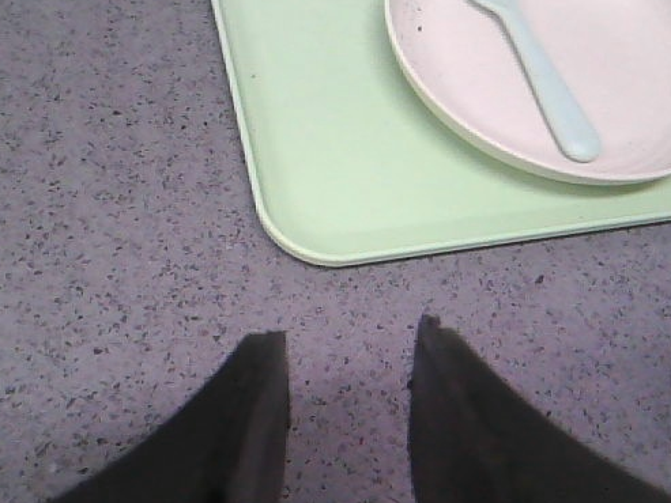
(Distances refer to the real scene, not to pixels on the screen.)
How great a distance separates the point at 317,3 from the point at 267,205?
0.143 metres

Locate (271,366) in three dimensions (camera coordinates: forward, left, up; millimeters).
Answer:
(106, 10, -18)

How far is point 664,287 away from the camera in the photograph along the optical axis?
321 millimetres

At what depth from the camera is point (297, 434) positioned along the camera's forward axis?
25.8 centimetres

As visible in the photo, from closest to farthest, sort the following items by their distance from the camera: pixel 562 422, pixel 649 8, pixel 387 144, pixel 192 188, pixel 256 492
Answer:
pixel 256 492, pixel 562 422, pixel 192 188, pixel 387 144, pixel 649 8

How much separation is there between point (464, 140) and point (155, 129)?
0.154 m

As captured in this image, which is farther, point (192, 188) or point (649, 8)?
point (649, 8)

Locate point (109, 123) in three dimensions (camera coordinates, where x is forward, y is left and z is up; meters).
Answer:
(0.313, 0.106, 0.060)

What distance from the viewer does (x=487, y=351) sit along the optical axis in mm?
288

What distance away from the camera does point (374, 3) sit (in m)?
0.384

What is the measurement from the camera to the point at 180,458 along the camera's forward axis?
78 millimetres

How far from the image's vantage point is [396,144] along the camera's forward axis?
333 millimetres

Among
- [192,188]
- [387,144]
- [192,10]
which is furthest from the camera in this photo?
[192,10]

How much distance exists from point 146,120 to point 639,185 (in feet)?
0.826

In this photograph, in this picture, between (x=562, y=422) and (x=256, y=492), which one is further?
(x=562, y=422)

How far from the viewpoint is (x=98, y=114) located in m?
0.314

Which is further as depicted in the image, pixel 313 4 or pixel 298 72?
pixel 313 4

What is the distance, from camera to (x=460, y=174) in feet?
1.086

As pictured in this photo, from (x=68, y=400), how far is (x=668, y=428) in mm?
241

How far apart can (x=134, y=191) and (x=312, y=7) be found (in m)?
0.155

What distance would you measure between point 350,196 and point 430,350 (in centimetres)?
20.8

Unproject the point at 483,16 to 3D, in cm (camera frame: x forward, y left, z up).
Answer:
(38.8, -8.8, 13.9)

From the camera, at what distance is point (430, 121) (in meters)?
0.345
